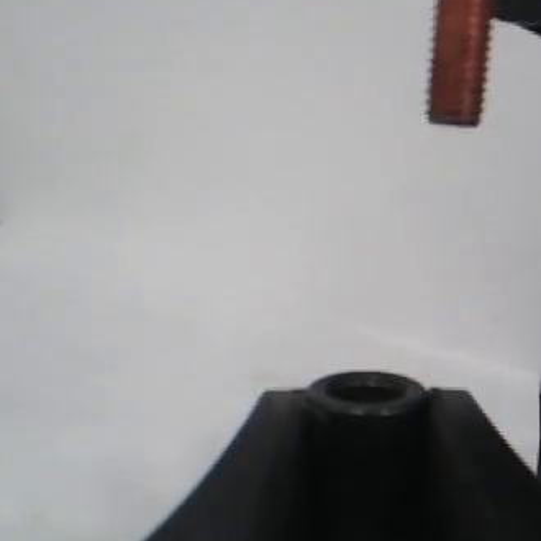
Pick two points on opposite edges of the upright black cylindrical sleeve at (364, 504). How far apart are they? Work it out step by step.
True size ~ 1.5 cm
Endpoints: (310, 504), (427, 504)
Size in the image = 427 - 310 = 117 px
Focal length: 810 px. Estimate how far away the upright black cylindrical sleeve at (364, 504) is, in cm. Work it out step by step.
Distance = focal length * true size / size in the image = 810 * 1.5 / 117 = 10.4 cm
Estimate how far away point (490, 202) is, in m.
0.709
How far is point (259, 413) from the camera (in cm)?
10.6
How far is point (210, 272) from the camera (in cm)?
80.0
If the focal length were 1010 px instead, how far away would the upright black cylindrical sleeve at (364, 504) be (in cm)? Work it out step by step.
Distance = focal length * true size / size in the image = 1010 * 1.5 / 117 = 12.9 cm
